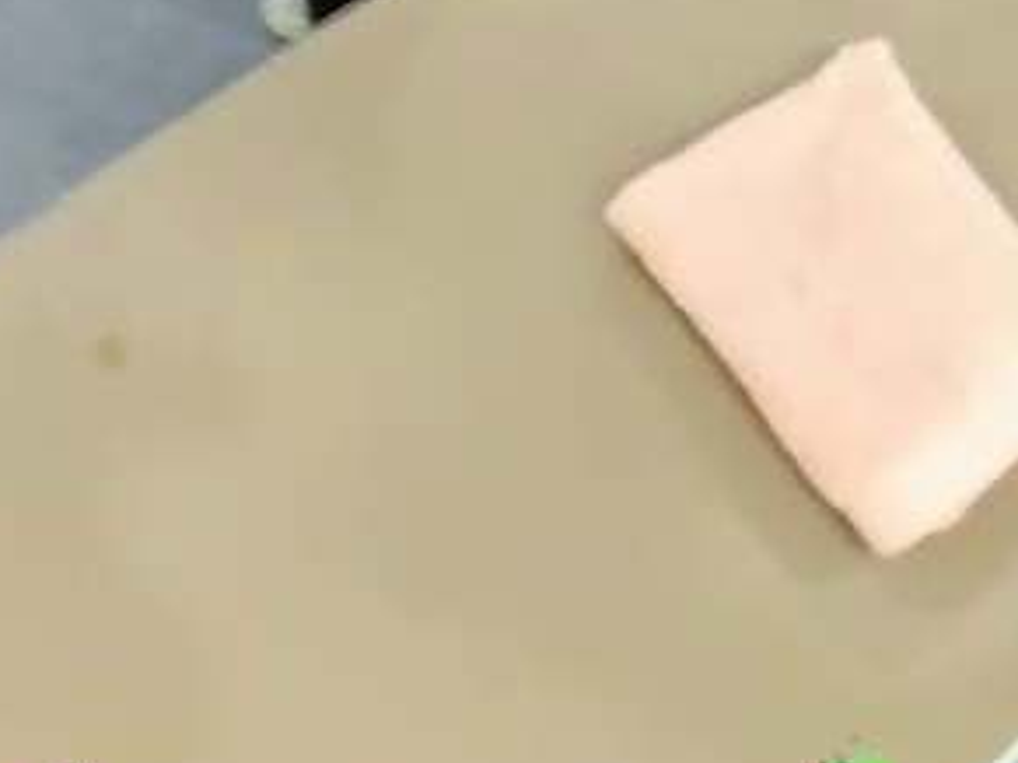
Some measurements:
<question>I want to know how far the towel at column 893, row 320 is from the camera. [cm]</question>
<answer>I'd say 66.6 centimetres.</answer>
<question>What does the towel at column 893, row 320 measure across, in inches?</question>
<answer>Best guess: 9.6 inches.</answer>
